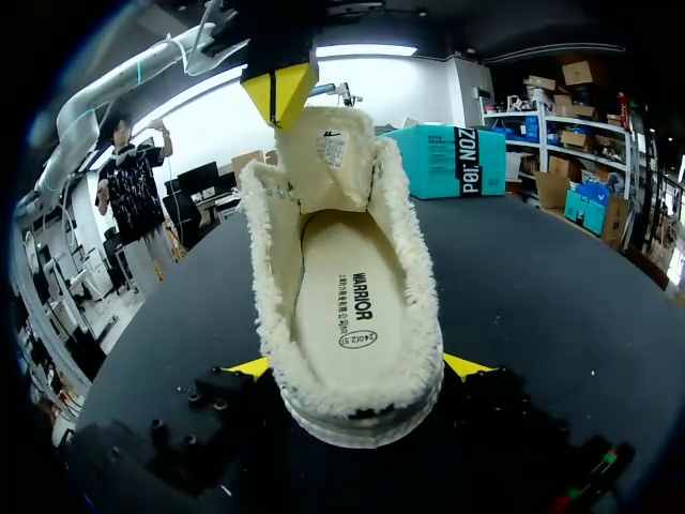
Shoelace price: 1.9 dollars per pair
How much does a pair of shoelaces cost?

A pair of shoelaces costs 1.9 dollars.

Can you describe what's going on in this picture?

A cream-colored shoe with a frayed edge is held up close over a dark table, with a teal box behind it and a person standing in a cluttered workspace.

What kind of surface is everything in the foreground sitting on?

A dark tabletop

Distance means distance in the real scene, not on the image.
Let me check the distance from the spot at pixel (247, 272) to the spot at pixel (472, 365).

Roughly 22.9 centimetres.

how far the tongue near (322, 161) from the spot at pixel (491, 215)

Roughly 29.1 centimetres.

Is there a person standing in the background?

Yes, on the left side.

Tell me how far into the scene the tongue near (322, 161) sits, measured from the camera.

Roughly 13.2 centimetres.

